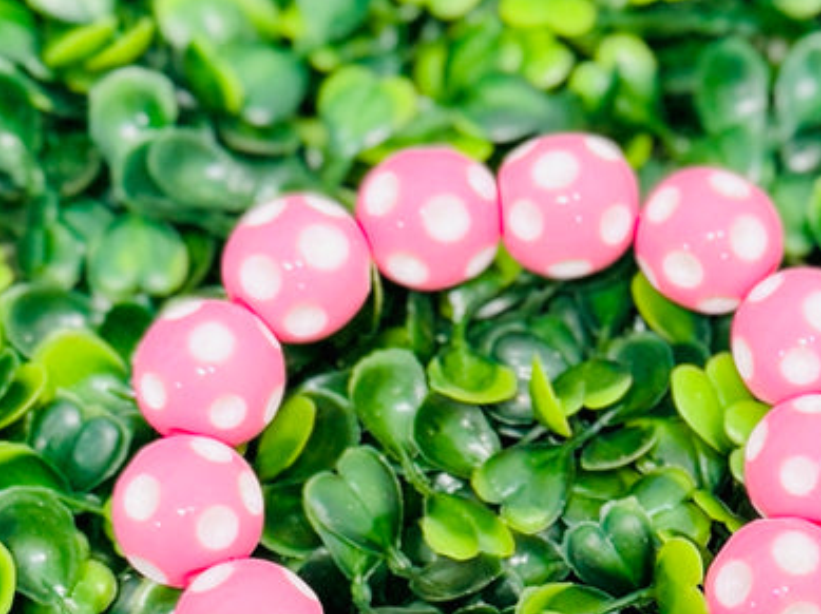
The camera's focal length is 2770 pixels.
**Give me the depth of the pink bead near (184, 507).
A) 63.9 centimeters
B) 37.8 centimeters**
B

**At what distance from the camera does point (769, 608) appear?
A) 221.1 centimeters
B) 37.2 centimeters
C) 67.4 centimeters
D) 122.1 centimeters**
B

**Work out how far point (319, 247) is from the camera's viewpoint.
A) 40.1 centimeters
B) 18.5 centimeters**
A

